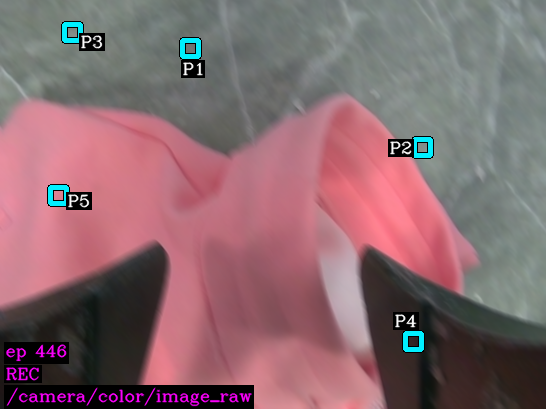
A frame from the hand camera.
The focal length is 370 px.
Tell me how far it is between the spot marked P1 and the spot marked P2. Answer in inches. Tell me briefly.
The distance is about 9in.
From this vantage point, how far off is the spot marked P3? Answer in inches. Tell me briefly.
The spot marked P3 sits about 12in away.
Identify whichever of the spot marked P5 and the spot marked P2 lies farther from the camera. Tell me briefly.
The more distant is the spot marked P2.
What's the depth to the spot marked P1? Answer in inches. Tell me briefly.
Maybe 12in.
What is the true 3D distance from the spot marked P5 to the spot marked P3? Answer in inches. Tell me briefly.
roughly 6in
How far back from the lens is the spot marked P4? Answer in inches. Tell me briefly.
4in or so.
